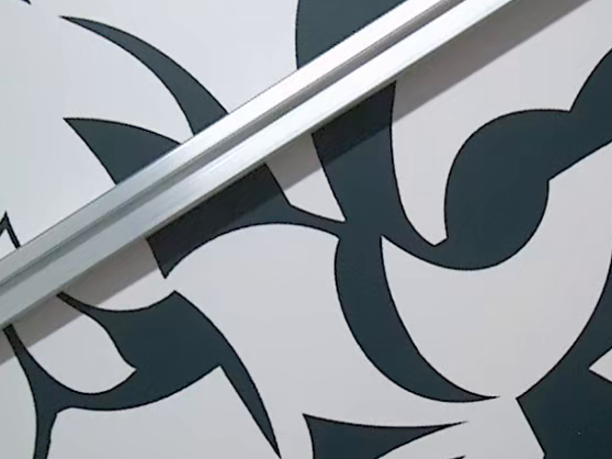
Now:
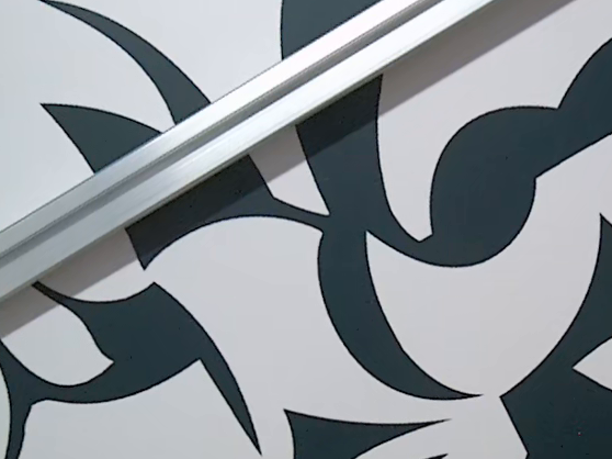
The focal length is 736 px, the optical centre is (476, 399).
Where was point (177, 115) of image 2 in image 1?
[195, 126]
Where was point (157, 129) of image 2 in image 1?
[176, 140]
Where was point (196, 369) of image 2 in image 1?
[216, 375]
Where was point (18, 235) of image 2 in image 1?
[42, 247]
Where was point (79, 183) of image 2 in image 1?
[101, 195]
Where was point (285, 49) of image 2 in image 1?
[300, 59]
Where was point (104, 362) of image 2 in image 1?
[127, 370]
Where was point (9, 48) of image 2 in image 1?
[32, 65]
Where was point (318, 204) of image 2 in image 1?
[334, 210]
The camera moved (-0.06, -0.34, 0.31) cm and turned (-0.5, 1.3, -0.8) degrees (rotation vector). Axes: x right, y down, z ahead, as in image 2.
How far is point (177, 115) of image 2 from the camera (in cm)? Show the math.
Same point in image 1: (195, 126)
Lens distortion: small, but non-square pixels can throw off triangulation
Estimated depth ≈ 44.6 cm
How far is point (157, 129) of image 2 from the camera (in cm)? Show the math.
Same point in image 1: (176, 140)
Lens distortion: small, but non-square pixels can throw off triangulation
Estimated depth ≈ 44.7 cm
